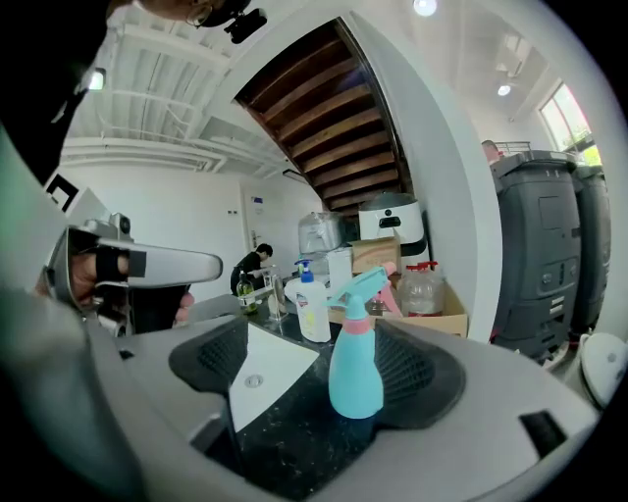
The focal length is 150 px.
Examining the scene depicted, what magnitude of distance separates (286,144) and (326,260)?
151.9 cm

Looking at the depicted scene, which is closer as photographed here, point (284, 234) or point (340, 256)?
point (340, 256)

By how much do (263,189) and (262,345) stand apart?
3.11 m

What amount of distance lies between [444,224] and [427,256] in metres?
0.44

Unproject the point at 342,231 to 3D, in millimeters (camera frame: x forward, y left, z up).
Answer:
(1540, -305, 173)

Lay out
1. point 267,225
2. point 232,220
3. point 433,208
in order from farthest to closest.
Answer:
point 267,225
point 232,220
point 433,208

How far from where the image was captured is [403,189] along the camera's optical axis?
181.0 cm

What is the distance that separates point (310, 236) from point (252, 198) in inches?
72.49

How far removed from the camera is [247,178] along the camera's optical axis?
261.7 cm

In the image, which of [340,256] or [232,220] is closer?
[340,256]

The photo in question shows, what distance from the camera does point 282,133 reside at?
148.9 cm

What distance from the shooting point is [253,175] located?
8.842ft

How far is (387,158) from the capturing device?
1493mm

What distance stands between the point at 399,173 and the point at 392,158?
24.6 centimetres

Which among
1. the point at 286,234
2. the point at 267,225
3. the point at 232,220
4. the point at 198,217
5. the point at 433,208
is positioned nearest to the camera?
the point at 433,208

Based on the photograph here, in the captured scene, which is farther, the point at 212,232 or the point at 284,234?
the point at 284,234

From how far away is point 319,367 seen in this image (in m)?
0.24

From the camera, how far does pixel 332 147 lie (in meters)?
1.60

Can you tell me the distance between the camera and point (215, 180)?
211.8cm

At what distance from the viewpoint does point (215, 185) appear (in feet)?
6.95

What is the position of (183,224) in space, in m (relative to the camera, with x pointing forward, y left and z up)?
(1.716, 1.895, 0.351)

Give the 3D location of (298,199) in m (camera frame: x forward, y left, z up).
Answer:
(3.737, 0.397, 1.272)

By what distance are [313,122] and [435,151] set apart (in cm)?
130.7
